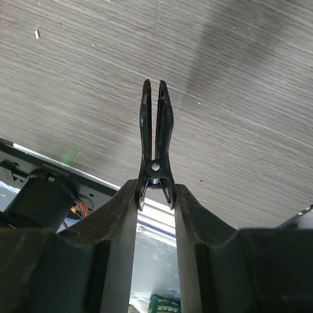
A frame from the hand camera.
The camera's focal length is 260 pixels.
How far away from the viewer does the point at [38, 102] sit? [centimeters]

23.8

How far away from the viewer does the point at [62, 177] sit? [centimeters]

30.6

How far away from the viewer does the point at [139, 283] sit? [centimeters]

56.0

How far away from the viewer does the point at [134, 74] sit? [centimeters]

18.6

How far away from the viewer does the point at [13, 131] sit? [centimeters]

28.4

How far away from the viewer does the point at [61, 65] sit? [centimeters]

19.9

